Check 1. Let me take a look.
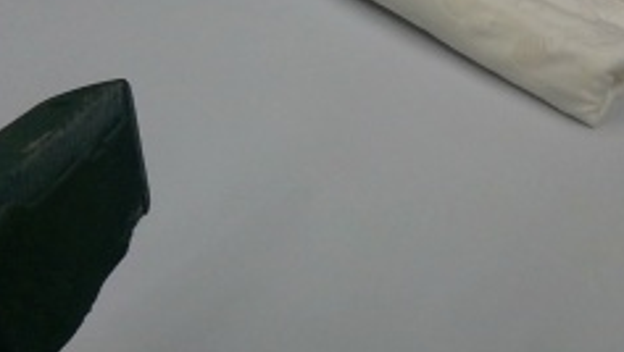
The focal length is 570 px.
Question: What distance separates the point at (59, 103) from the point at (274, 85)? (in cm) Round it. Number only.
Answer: 20

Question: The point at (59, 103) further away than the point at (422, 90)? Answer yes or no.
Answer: No

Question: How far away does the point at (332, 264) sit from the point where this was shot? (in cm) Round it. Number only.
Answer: 20

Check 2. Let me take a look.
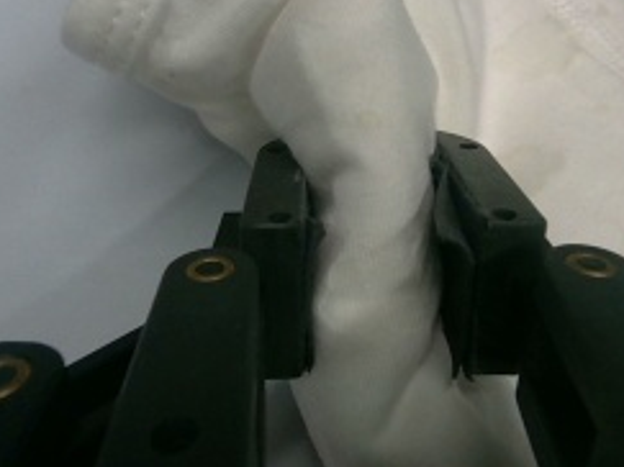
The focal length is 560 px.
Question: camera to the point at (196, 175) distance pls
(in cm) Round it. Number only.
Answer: 12

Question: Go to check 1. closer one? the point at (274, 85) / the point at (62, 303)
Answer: point at (62, 303)

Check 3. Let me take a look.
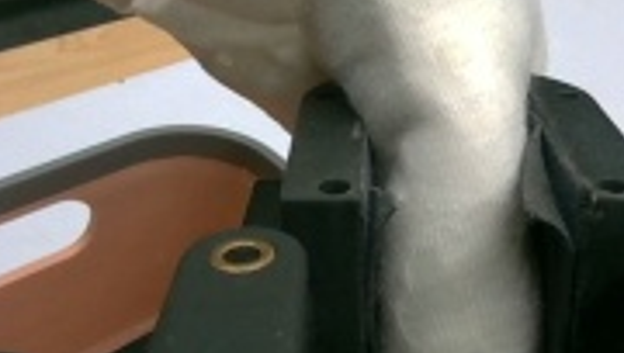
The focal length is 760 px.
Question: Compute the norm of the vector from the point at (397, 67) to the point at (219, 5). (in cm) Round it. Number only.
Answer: 3

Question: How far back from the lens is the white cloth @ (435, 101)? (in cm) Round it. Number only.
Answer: 10

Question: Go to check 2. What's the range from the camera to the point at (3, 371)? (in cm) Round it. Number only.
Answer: 6

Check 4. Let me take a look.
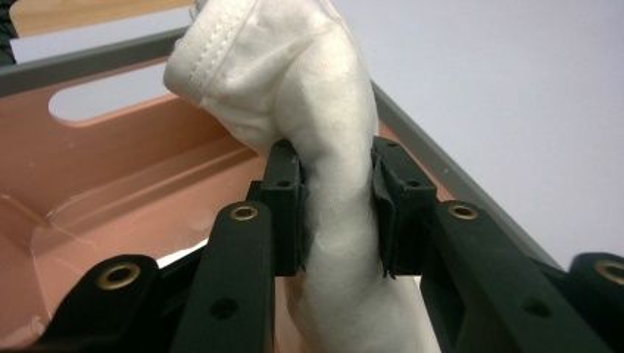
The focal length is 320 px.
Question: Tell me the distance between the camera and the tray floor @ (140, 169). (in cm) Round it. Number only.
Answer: 21

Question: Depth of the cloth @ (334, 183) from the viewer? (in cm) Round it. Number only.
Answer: 9

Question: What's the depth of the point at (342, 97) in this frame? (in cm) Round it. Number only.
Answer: 10

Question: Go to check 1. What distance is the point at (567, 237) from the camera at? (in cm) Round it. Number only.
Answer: 21

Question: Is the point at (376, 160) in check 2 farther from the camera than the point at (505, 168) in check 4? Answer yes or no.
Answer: No

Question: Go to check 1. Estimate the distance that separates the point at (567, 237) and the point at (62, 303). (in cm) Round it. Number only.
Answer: 19

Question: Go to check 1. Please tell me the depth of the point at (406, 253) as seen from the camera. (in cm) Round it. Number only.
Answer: 20

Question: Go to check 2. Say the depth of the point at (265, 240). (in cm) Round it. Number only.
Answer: 8

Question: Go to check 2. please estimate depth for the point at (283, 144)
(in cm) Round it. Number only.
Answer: 11

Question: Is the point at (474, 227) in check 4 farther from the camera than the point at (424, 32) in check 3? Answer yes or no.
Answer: No

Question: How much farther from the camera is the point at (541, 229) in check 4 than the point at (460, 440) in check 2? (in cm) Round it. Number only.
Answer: 15

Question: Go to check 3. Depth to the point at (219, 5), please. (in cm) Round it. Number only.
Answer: 11

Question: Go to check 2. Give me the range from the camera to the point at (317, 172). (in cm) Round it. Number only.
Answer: 10

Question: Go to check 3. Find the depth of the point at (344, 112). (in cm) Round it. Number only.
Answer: 10

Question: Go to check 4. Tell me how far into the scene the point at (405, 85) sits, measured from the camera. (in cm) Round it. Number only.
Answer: 31

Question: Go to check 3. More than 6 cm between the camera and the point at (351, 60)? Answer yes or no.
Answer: Yes

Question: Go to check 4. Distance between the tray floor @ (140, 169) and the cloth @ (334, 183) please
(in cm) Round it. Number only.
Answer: 17

